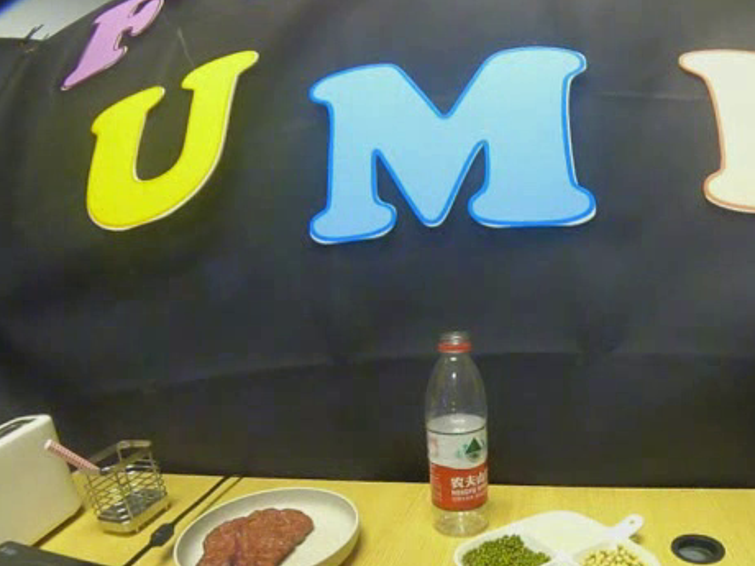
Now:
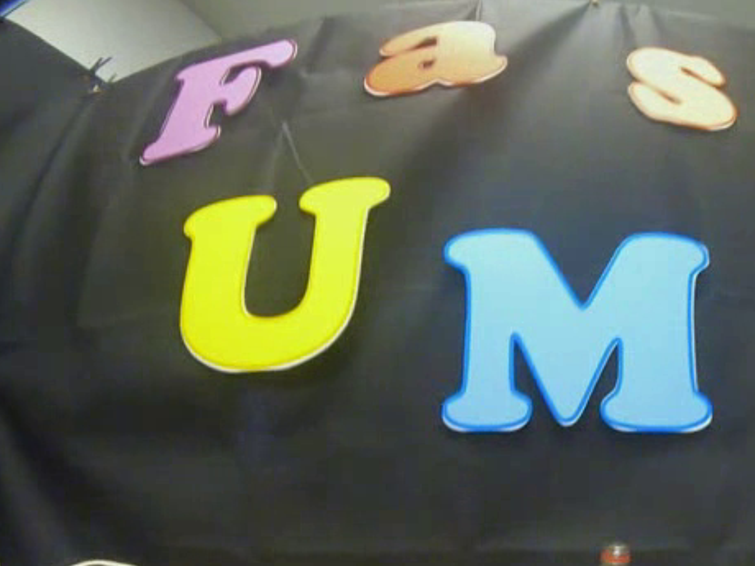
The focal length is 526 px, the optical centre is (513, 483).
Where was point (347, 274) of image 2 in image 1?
[217, 127]
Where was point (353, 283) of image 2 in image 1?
[222, 132]
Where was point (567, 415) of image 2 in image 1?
[432, 217]
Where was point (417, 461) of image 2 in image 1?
[291, 280]
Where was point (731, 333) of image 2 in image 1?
[617, 130]
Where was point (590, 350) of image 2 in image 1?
[454, 154]
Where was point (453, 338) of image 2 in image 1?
[319, 164]
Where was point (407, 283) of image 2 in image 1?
[277, 126]
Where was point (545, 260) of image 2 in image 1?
[407, 83]
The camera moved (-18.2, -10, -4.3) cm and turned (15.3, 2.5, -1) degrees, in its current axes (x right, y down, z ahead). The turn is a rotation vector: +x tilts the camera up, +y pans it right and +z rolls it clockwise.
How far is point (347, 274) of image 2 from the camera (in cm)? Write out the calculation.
Same point in image 1: (217, 127)
Lens distortion: too large to triangulate
Depth ≈ 61.5 cm
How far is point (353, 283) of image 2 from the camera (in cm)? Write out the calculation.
Same point in image 1: (222, 132)
Lens distortion: too large to triangulate
Depth ≈ 61.7 cm
